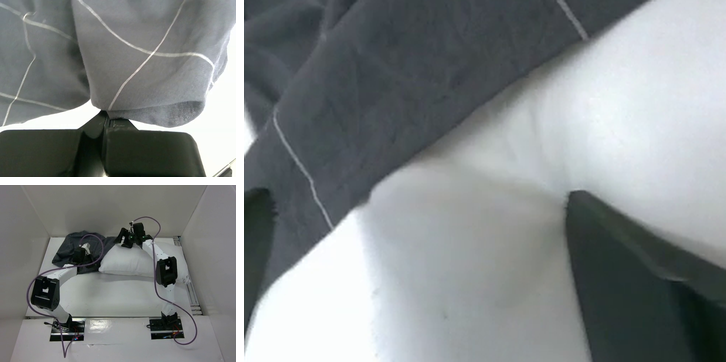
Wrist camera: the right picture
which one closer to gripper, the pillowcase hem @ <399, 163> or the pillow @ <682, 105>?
the pillowcase hem
